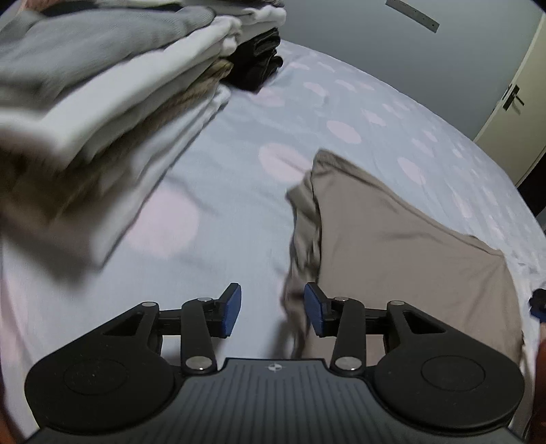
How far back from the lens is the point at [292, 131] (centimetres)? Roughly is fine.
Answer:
That's 37 cm.
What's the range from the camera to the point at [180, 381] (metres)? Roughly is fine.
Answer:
Depth: 0.05 m.
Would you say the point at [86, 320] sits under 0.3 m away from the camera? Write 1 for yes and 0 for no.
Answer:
1
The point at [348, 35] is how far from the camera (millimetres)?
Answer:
The camera is 1424 mm from the point at [348, 35].
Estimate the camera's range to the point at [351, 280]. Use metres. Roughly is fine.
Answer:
I'd estimate 0.23 m.
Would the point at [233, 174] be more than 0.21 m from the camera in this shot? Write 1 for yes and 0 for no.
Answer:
1
